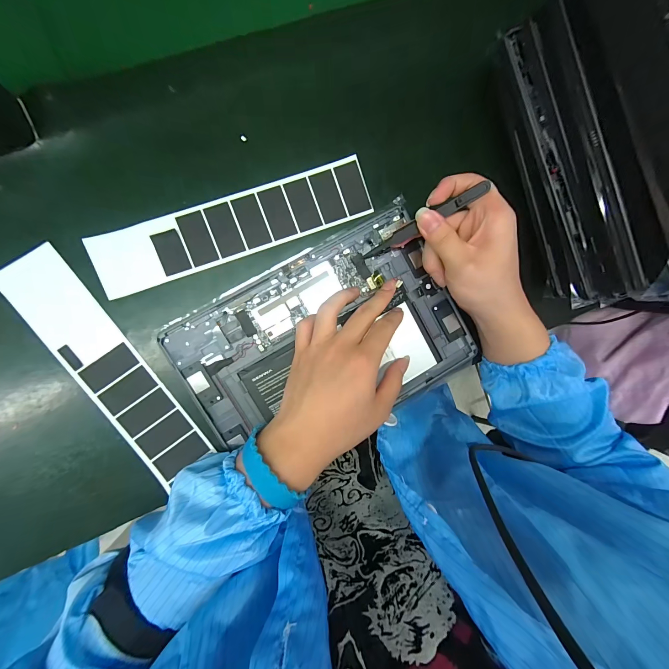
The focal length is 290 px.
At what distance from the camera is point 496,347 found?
28.4 centimetres

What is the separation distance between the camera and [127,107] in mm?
271

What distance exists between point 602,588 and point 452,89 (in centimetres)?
40.9

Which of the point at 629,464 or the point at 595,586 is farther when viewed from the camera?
the point at 629,464

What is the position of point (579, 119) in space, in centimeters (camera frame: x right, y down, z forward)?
(19.7, -17.3, 23.6)

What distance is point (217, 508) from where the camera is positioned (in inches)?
7.77

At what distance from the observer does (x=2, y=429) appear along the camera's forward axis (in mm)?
268

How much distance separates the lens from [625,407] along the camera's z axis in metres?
0.525

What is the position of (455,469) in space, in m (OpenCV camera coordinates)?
(0.104, 0.117, 0.253)

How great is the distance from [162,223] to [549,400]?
15.47 inches

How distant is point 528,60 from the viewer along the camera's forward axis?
0.259 m

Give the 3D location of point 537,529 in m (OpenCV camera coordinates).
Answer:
(0.121, 0.117, 0.176)

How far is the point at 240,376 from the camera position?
26.6cm

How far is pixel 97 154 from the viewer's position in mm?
270

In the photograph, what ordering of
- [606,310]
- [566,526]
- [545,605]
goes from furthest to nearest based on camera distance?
1. [606,310]
2. [566,526]
3. [545,605]

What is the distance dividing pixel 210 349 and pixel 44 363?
0.510 feet

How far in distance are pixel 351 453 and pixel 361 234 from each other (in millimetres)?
231

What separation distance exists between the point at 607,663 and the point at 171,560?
229 mm

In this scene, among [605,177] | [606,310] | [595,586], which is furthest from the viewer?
[606,310]

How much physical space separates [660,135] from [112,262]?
1.407 feet

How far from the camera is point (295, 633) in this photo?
15.5 centimetres

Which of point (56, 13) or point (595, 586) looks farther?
point (56, 13)

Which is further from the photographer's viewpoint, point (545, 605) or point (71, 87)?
point (71, 87)
